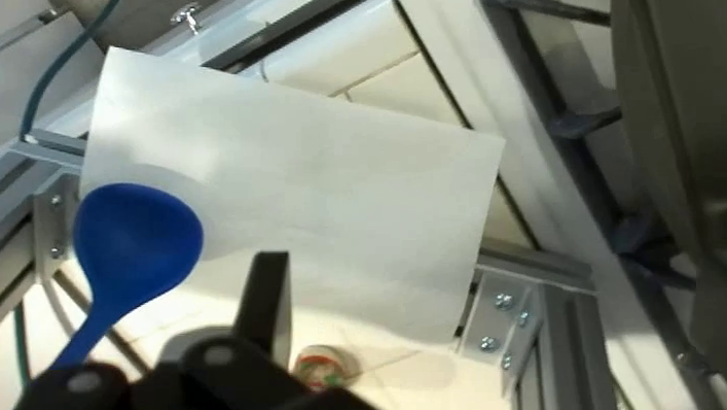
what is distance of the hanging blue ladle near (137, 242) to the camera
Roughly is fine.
20 inches.
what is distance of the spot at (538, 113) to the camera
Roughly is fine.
20 inches.
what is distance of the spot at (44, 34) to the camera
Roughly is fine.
55 inches.
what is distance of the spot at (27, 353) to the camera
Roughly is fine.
23 inches.
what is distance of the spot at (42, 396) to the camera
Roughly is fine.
4 inches.
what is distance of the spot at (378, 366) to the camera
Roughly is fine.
25 inches.
